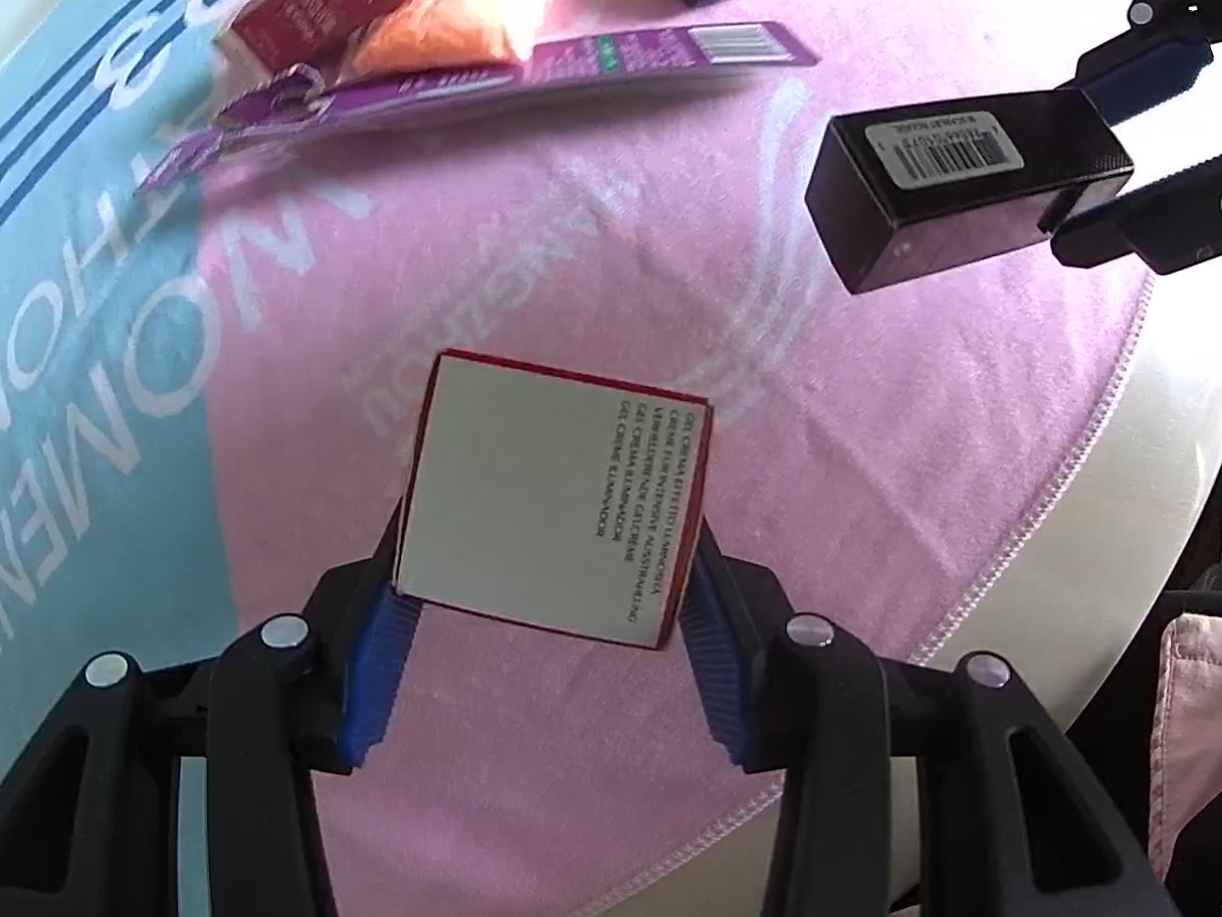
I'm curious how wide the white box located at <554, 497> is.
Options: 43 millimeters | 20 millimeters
43 millimeters
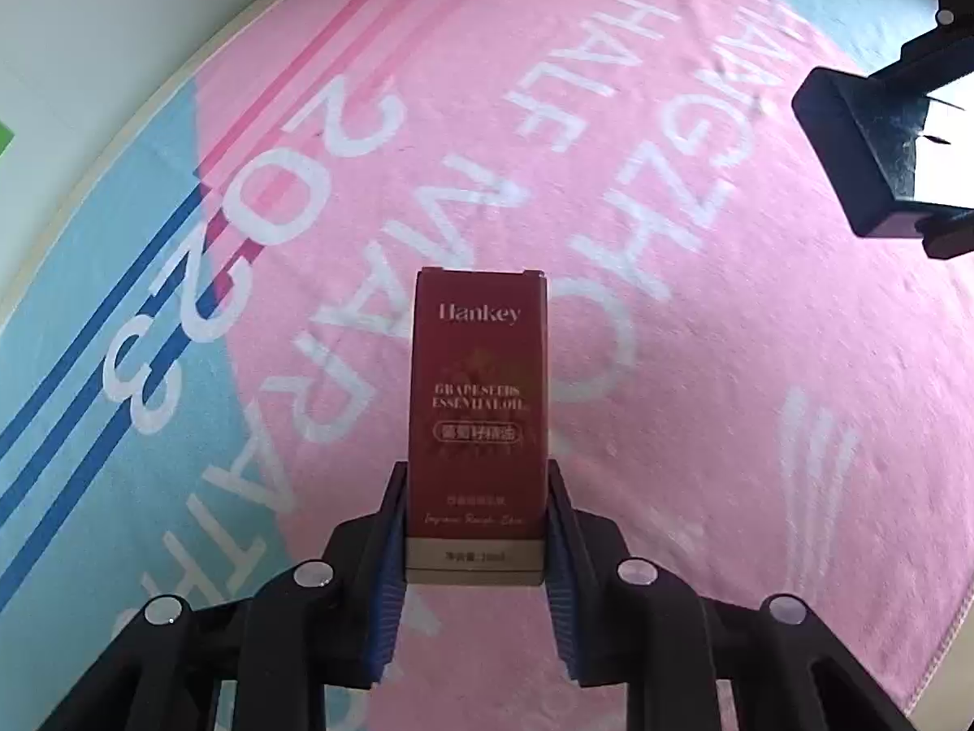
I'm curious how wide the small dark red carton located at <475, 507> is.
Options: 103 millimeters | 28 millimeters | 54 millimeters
28 millimeters
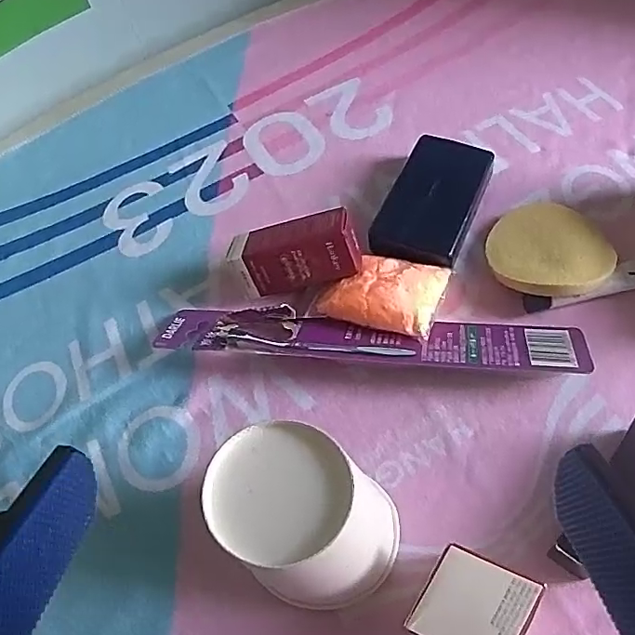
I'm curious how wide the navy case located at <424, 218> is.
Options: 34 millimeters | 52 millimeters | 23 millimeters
52 millimeters
